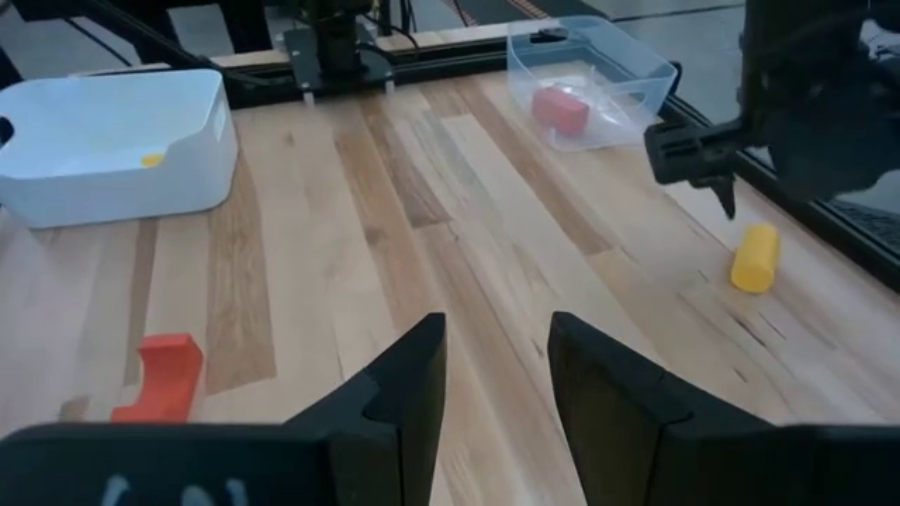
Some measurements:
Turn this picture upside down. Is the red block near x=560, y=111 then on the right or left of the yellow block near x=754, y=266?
right
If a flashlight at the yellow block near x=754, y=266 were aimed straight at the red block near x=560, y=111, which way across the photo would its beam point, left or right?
left
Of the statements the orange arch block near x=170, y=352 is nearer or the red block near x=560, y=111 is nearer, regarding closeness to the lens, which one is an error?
the red block is nearer
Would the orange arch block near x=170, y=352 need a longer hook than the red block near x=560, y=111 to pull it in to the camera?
no
